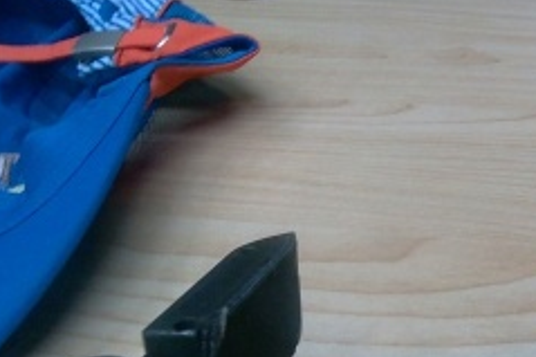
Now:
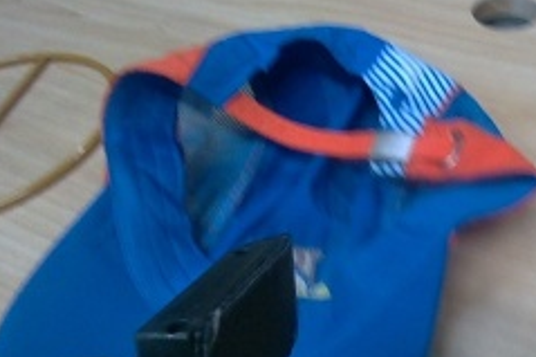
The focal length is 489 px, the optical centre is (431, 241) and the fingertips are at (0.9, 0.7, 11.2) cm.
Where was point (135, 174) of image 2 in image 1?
out of view
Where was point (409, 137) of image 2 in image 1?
[118, 34]
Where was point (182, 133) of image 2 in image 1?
out of view
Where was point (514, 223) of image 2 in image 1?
[252, 113]
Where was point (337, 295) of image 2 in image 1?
[30, 185]
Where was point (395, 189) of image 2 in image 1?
[109, 86]
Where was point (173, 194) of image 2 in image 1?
out of view
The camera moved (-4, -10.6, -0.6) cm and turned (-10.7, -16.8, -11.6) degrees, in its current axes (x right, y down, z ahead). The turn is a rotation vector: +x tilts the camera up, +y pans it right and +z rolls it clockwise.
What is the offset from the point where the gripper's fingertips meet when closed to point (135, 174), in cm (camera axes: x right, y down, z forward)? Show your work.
Same point in image 1: out of view, so can't triangulate
Estimated depth: about 22.5 cm
Right of the camera: about -13.8 cm
Down from the camera: about -3.2 cm
Offset = (right, down, depth) - fingertips = (-13.8, -3.2, 22.5) - (0.9, 0.7, 11.2) = (-14.7, -3.9, 11.3) cm
Between the fingers? no
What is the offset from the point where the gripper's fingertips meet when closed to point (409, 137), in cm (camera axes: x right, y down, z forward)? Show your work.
Same point in image 1: (118, 34)
Lens distortion: small
Corrected for the turn = (118, 34) rotated by (10.7, 16.8, 11.6) degrees = (324, -96)
Parallax in y = -96 - 137 = -233 px
Pixels from centre = -96 - 241 = -337 px
Depth = (focal length * move down - pixels from centre * move ahead) / parallax = (489 * (-10.6) - (-337) * (-0.6)) / (-233) = (-5183.4 - 202.2) / (-233) = -5385.6 / (-233) = 23.1 cm
Right of the camera = (x - centre x) * depth / focal length = (409 - 431) * 23.1 / 489 = -1.0 cm
Down from the camera = (y - centre y) * depth / focal length = (137 - 241) * 23.1 / 489 = -4.9 cm
Offset = (right, down, depth) - fingertips = (-1.0, -4.9, 23.1) - (0.9, 0.7, 11.2) = (-1.9, -5.6, 11.9) cm
Between the fingers? no
